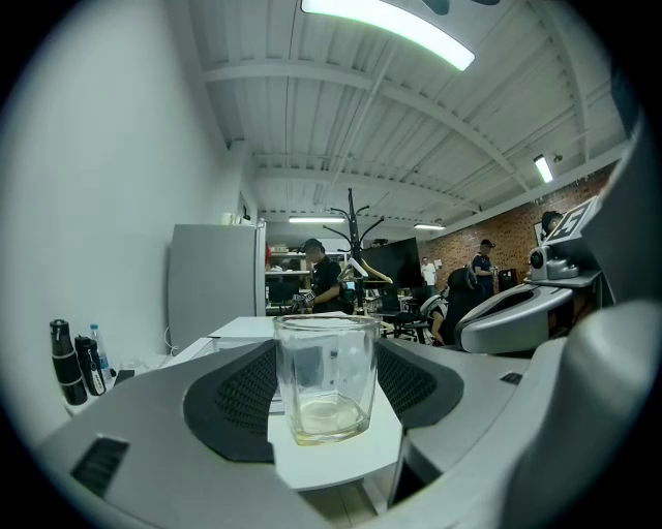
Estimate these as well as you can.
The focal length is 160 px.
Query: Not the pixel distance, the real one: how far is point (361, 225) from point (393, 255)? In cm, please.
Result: ~189.8 cm.
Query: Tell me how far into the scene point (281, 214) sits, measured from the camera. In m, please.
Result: ~3.945 m.
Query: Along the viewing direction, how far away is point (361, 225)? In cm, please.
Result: ~403.3 cm.
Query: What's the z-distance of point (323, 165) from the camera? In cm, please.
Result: ~231.2 cm.
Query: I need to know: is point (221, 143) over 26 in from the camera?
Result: Yes.
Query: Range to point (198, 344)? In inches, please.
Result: ~10.2 in.
